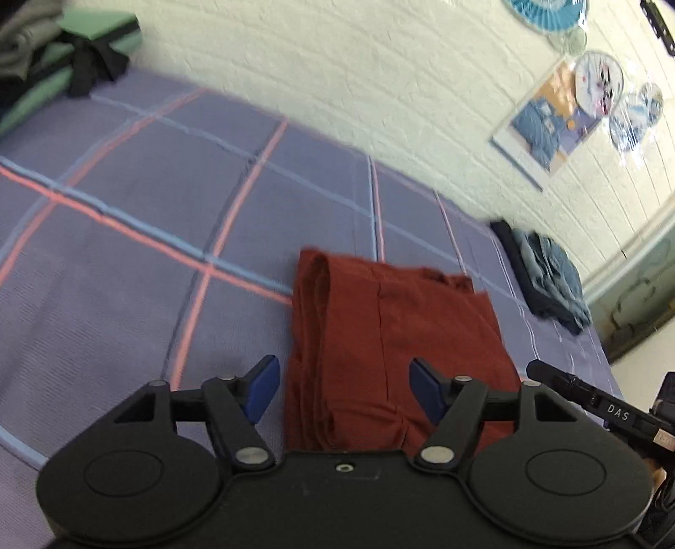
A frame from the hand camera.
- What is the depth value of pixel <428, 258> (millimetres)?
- 383 millimetres
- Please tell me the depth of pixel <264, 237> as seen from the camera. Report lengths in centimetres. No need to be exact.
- 25 centimetres
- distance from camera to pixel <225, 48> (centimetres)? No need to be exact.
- 38 centimetres
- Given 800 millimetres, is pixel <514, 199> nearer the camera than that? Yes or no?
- Yes
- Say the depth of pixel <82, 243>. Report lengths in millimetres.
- 152 millimetres
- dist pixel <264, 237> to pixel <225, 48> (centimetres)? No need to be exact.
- 40 centimetres
